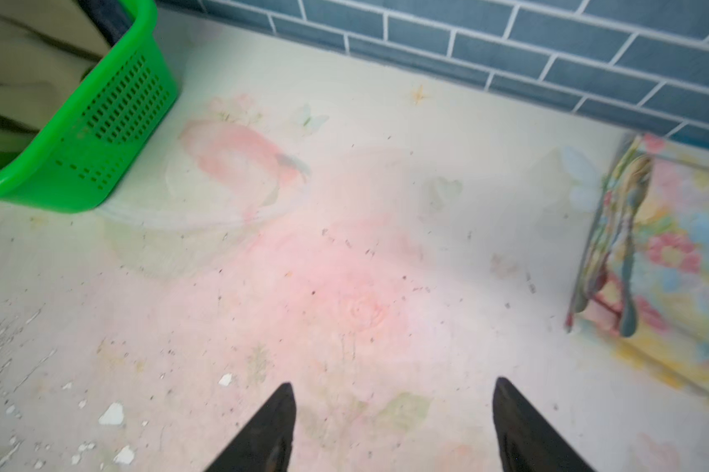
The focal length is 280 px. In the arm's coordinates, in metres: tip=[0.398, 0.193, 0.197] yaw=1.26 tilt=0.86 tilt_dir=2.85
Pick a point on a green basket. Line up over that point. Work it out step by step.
Green basket: pixel (63, 175)
Where the gripper would land: (391, 370)
Error right in the picture ≈ -0.314 m
Error up in the picture ≈ 0.163 m
Picture right, in the arm's axes = (cos(yaw), sin(yaw)) = (cos(1.26), sin(1.26)) = (0.306, 0.952)
Picture up, in the arm's axes = (-sin(yaw), cos(yaw)) = (-0.952, 0.306)
Move = error right * picture right + error up * picture up = -0.314 * (0.306, 0.952) + 0.163 * (-0.952, 0.306) = (-0.251, -0.249) m
New position = tip + move = (0.398, 0.193) + (-0.251, -0.249) = (0.147, -0.056) m
Distance to move = sqrt((-0.251)^2 + (-0.249)^2) = 0.354 m
Lined up before moving (within 0.02 m)? 0.354 >= 0.02, so no
